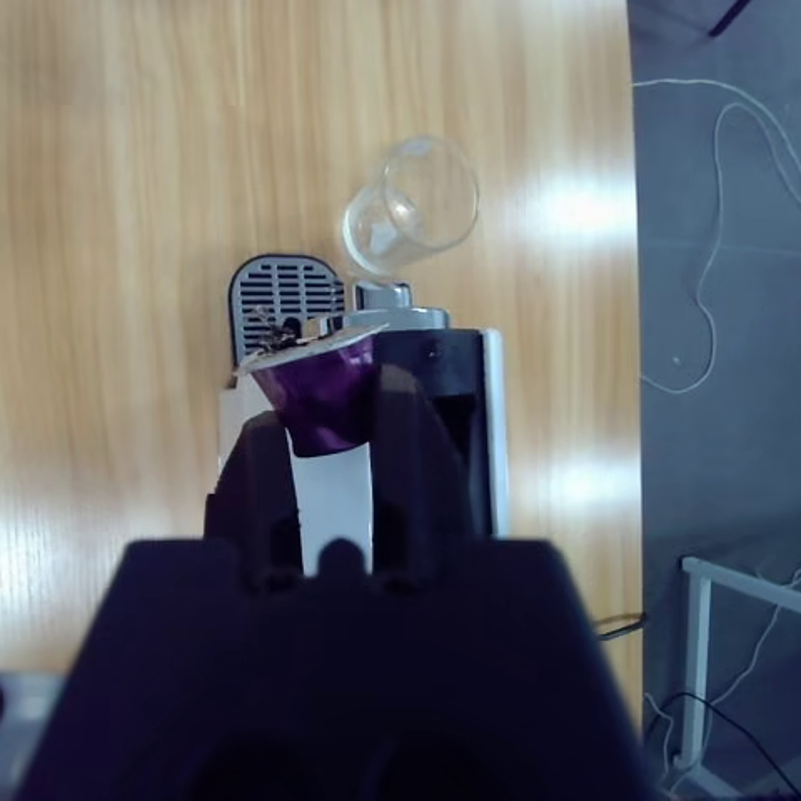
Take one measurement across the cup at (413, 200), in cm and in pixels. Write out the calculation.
True size: about 10.2 cm
Edges: (342, 234), (472, 173)
Apparent size = sqrt((472 - 342)^2 + (234 - 173)^2) = 144 px
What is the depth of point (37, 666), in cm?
33.1
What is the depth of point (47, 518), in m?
0.329
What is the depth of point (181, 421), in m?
0.355
